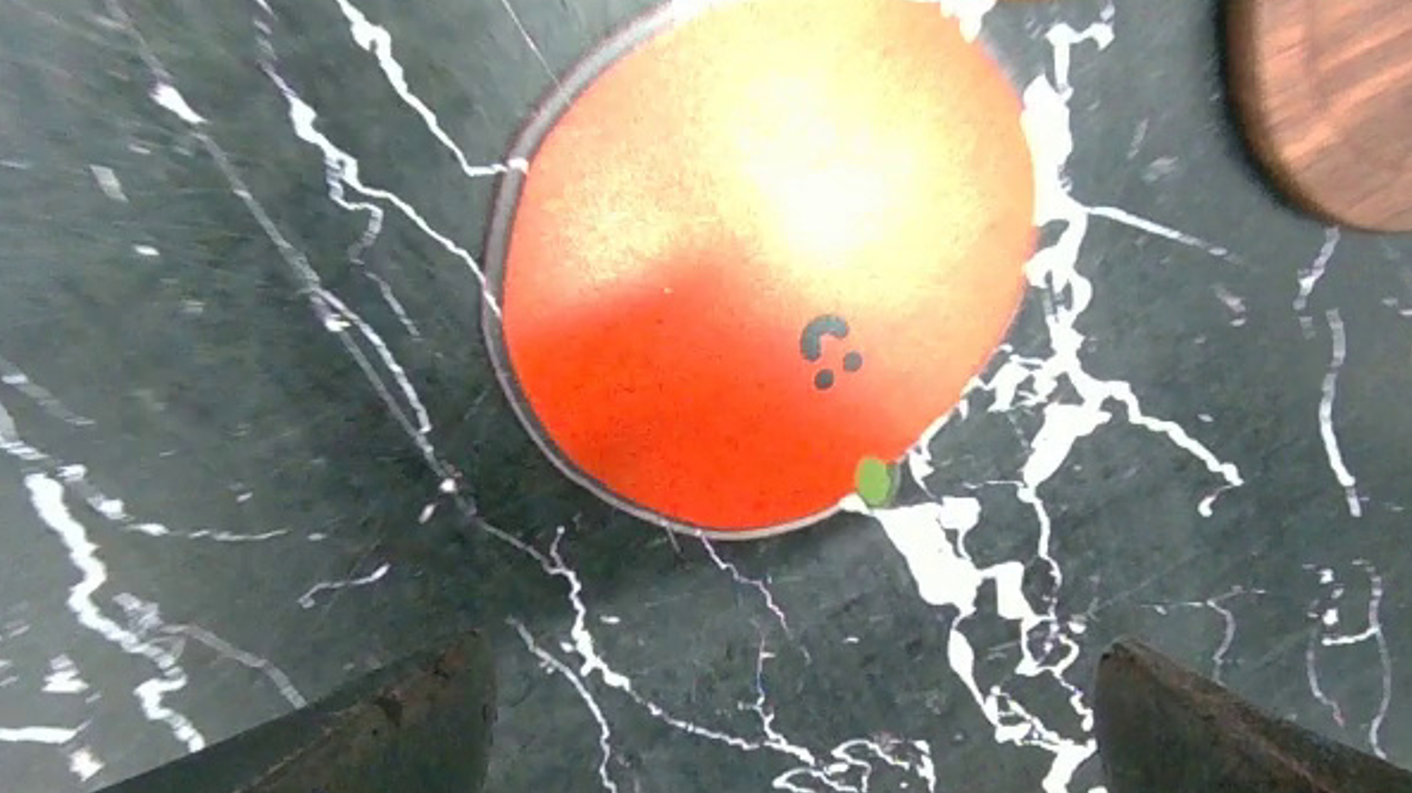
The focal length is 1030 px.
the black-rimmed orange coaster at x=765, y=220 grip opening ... 85 mm
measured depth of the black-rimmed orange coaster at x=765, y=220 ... 150 mm
